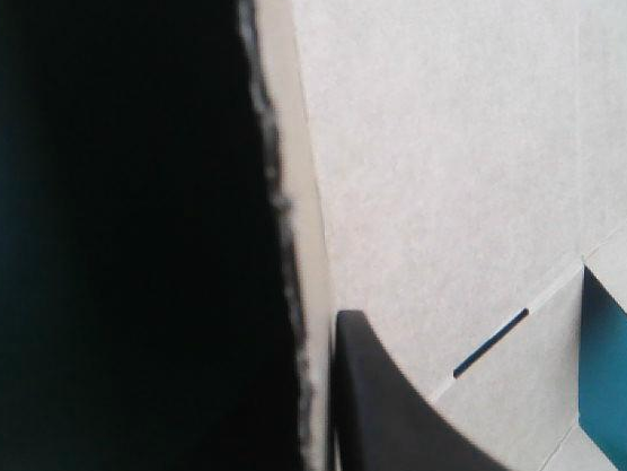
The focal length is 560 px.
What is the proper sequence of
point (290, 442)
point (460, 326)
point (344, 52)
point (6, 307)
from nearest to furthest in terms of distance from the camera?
point (290, 442)
point (6, 307)
point (344, 52)
point (460, 326)

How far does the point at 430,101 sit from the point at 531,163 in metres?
0.079

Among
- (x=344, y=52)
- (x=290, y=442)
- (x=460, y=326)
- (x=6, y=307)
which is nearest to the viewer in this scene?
(x=290, y=442)

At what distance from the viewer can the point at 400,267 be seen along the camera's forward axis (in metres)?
0.189

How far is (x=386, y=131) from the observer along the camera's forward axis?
6.83 inches

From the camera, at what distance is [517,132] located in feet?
0.750

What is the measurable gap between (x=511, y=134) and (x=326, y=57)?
10.7 centimetres

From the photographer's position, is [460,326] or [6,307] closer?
[6,307]

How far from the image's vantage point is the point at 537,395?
0.279m

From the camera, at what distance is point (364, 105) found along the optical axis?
0.542ft

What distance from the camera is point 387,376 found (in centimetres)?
9.0

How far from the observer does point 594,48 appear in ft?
0.875

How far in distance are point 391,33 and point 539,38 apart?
95 millimetres

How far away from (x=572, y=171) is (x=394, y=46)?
0.474ft

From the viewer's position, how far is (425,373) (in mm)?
208

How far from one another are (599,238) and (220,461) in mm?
291

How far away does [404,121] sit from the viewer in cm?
17.9

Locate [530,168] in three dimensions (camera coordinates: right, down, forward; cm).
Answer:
(9.4, -2.9, 24.1)

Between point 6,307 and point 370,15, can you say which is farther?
point 370,15

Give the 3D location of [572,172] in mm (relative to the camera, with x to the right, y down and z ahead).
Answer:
(126, -31, 270)

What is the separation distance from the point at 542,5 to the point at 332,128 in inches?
5.19

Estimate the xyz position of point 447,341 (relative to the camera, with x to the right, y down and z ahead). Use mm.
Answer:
(51, 40, 215)
